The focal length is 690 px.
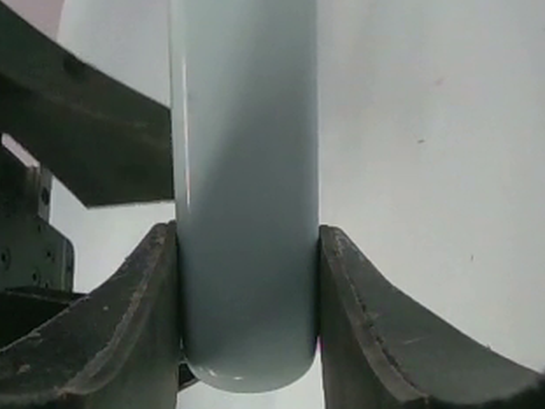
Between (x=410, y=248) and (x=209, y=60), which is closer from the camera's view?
(x=209, y=60)

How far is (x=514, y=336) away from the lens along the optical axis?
0.935 ft

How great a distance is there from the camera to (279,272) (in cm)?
13.2

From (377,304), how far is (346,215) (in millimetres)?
243

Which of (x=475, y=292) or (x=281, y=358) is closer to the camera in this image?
(x=281, y=358)

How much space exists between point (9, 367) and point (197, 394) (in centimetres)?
35.6

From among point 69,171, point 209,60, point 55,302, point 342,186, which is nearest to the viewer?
point 209,60

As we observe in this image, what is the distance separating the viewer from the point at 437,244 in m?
0.309

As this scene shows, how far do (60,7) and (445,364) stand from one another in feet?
1.722

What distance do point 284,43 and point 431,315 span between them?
59mm

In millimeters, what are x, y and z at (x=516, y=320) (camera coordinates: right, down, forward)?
(100, 47, 285)

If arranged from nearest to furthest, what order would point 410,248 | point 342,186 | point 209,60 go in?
1. point 209,60
2. point 410,248
3. point 342,186

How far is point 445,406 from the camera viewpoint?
0.176 ft

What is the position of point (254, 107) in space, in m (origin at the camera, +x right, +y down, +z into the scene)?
(-0.003, -0.018, 0.129)

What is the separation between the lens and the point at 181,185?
0.428 ft

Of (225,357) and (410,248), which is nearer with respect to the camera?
(225,357)

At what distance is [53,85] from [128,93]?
0.022m

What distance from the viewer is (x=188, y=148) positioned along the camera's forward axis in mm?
129

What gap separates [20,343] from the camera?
8.6 centimetres

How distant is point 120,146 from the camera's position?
19.2 centimetres

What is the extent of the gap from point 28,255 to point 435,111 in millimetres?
194

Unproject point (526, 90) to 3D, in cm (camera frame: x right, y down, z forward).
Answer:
(10.4, -4.7, 28.1)

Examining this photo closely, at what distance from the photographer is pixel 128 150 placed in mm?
193
